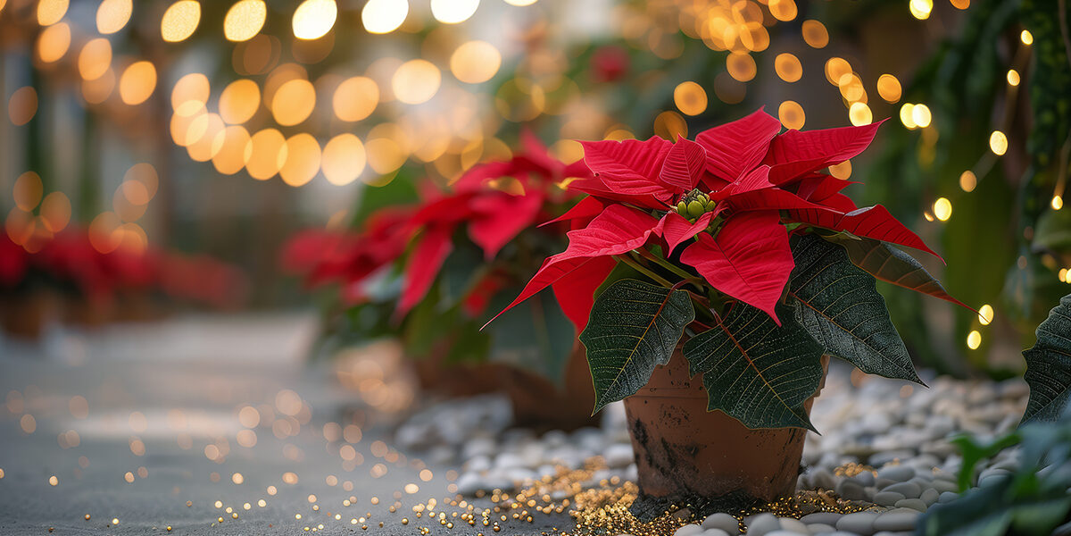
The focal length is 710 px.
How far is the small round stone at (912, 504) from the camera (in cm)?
49.5
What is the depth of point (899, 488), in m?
0.533
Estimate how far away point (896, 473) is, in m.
0.590
